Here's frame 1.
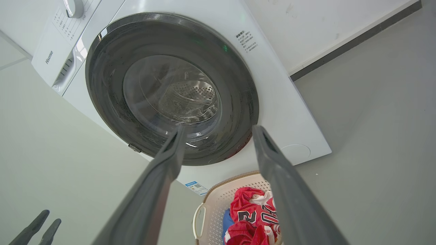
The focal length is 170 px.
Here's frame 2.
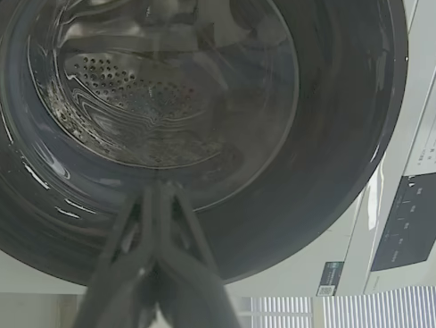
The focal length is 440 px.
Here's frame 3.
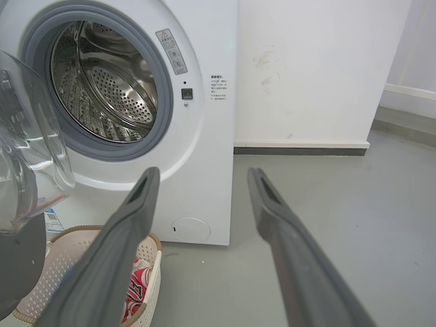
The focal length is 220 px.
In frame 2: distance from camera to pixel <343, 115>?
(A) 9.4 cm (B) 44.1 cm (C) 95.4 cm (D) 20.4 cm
(B) 44.1 cm
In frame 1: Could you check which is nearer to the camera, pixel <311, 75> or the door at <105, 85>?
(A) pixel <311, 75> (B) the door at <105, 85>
(B) the door at <105, 85>
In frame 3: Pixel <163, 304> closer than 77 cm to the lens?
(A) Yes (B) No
(A) Yes
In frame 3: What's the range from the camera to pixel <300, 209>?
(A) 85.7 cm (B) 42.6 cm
(A) 85.7 cm
